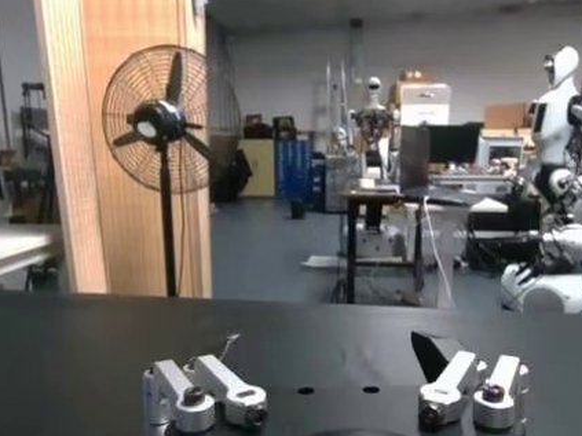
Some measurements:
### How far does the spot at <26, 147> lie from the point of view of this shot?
Approximately 4.98 m

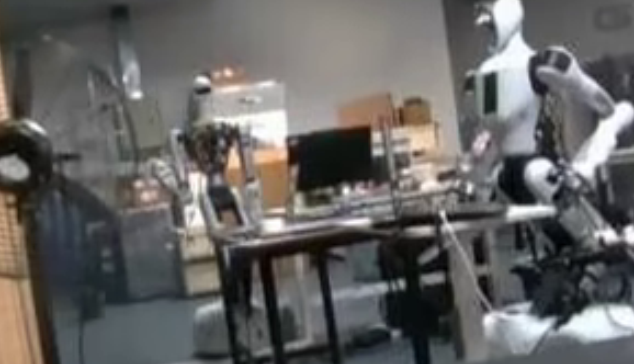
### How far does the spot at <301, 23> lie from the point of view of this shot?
Approximately 7.35 m

